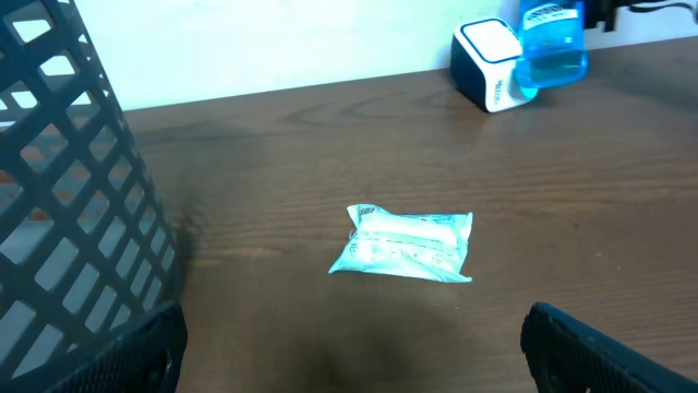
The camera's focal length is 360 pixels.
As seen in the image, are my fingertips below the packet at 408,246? yes
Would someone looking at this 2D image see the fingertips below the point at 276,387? no
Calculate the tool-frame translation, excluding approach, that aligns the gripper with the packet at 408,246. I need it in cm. right by 5.0 centimetres, then down by 10.8 centimetres
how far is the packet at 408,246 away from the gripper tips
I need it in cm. 23.0 centimetres
